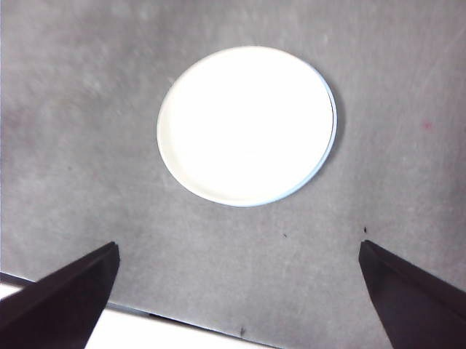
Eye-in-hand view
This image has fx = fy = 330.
1. what sideways move puts the gripper in line with the white plate at (246, 123)?
0.4 inches right.
2. Tell me whether the jaws would still fall short of the white plate at (246, 123) once pushed 30 inches along their axis.
Options: No | Yes
No
